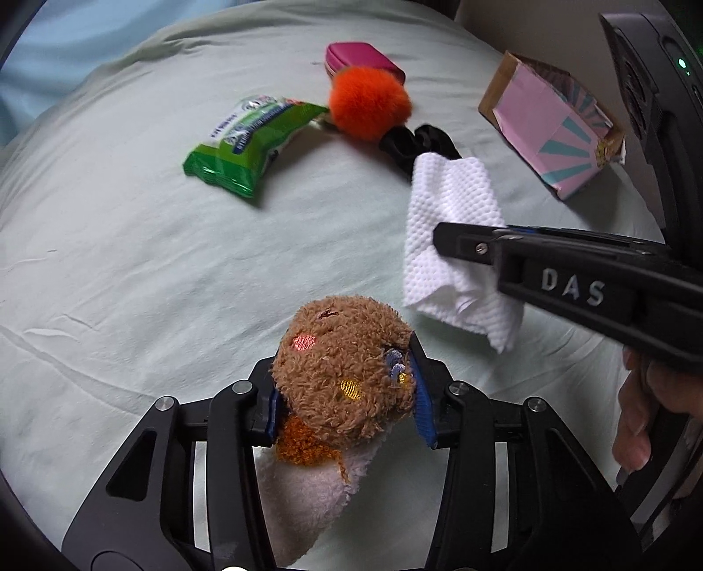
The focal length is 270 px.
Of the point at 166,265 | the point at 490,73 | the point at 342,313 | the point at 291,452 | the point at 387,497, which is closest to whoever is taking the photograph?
the point at 291,452

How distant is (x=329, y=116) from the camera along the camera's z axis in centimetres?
21.2

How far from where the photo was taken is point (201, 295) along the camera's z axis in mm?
146

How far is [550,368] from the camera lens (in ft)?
0.532

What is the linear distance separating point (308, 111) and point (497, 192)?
190 millimetres

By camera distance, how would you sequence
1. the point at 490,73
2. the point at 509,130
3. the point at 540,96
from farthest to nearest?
1. the point at 490,73
2. the point at 509,130
3. the point at 540,96

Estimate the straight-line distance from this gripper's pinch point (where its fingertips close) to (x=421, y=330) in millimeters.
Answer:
52

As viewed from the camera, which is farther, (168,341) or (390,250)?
(390,250)

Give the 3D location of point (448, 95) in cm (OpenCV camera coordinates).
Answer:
(13.1, -23.7, 29.5)

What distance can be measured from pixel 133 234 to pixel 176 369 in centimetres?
10.7

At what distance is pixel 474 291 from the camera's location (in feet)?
0.407

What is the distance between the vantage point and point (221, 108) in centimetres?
21.8

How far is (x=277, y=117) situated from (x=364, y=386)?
7.43 inches

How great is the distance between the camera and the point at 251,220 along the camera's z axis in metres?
0.173

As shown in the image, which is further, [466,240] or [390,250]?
[390,250]

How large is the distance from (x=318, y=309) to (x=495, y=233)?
0.081 metres

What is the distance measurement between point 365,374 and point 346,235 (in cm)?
11.6

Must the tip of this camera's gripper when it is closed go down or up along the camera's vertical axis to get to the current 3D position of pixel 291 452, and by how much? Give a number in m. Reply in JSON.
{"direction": "down", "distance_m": 0.023}

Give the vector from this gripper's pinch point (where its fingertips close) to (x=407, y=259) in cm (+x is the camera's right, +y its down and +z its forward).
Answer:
(3.0, -4.1, 1.7)

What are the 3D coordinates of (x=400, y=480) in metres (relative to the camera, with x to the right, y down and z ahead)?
(0.028, 0.121, 0.119)

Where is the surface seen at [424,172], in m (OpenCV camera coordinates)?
(0.044, -0.059, 0.152)

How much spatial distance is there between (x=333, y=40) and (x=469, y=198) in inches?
15.58

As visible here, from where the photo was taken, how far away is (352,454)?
7.3 centimetres

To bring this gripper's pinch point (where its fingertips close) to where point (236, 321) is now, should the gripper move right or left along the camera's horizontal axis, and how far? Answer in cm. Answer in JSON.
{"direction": "left", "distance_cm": 6.7}

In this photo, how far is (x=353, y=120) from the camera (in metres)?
0.193

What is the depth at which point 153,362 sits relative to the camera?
12.3 cm
